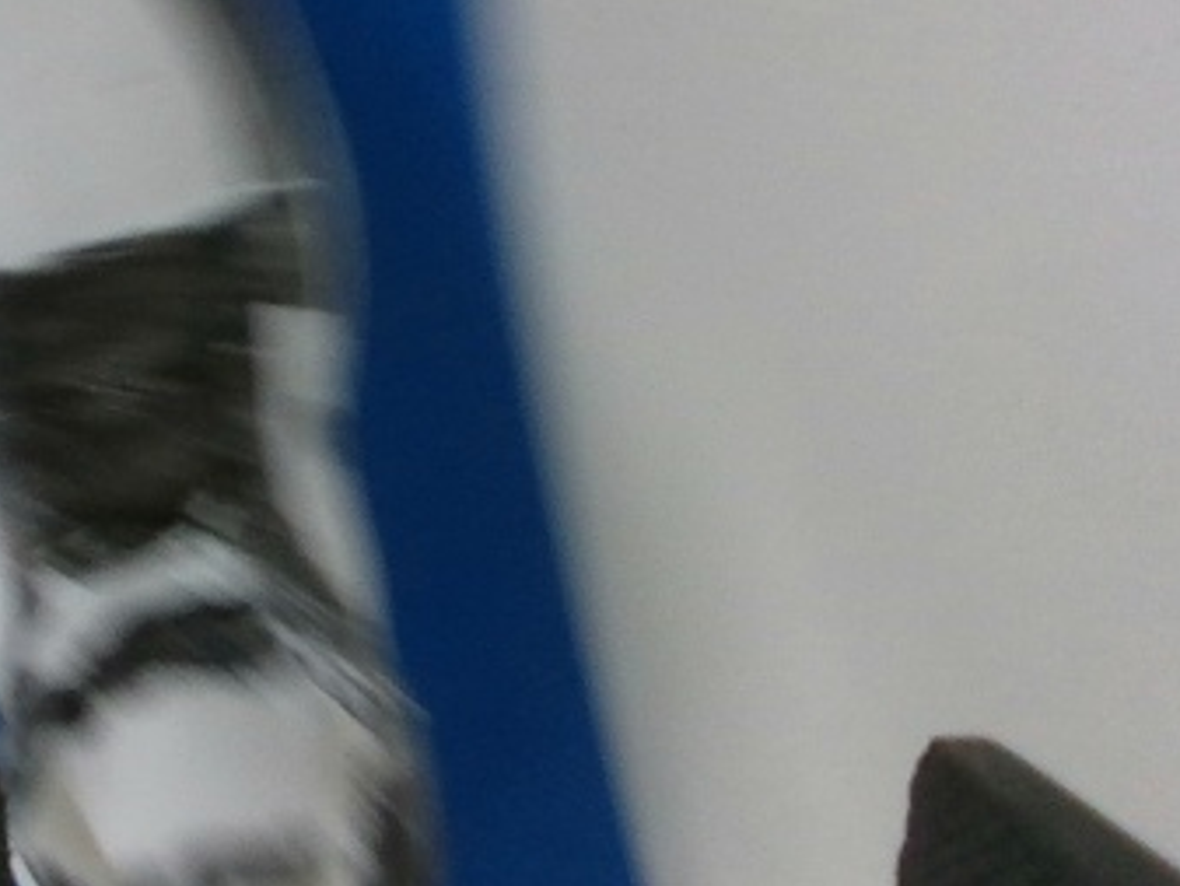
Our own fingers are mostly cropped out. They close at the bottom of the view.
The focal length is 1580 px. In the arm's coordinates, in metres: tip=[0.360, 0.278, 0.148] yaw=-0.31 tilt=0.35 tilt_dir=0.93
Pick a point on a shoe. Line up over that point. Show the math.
Shoe: pixel (131, 467)
Spot straight below the gripper: (372, 689)
Error right in the image ~ -0.027 m
Error up in the image ~ 0.026 m
Image right, in the arm's axes = (cos(yaw), sin(yaw)) = (cos(-0.31), sin(-0.31)) = (0.952, -0.305)
Image up, in the arm's axes = (-sin(yaw), cos(yaw)) = (0.305, 0.952)
Move = error right * image right + error up * image up = -0.027 * (0.952, -0.305) + 0.026 * (0.305, 0.952) = (-0.018, 0.033) m
Goal = tip + move = (0.360, 0.278) + (-0.018, 0.033) = (0.342, 0.311) m
Length of the move = sqrt((-0.018)**2 + 0.033**2) = 0.038 m
Lined up before moving (within 0.02 m)? 0.038 >= 0.02, so no
